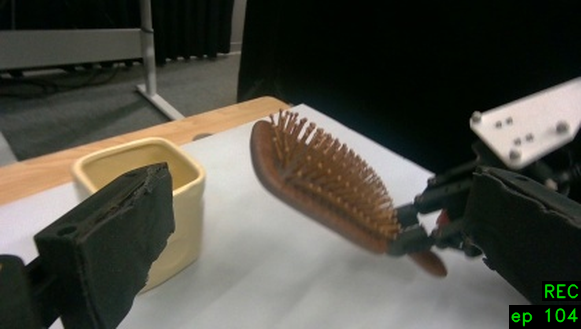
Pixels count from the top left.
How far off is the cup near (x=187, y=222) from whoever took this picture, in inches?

About 9.9 inches

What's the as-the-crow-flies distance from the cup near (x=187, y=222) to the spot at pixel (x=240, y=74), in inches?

About 54.9 inches

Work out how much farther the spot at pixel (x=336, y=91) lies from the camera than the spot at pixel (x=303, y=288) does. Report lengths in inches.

About 43.2 inches

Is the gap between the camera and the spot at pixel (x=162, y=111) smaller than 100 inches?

Yes

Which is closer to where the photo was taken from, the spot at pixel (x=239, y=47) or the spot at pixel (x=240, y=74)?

The spot at pixel (x=240, y=74)

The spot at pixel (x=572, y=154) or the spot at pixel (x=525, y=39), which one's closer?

The spot at pixel (x=572, y=154)

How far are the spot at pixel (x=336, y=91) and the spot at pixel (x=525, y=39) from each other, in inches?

About 28.2 inches

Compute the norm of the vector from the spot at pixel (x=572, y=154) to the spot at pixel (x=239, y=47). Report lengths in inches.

About 109.3 inches

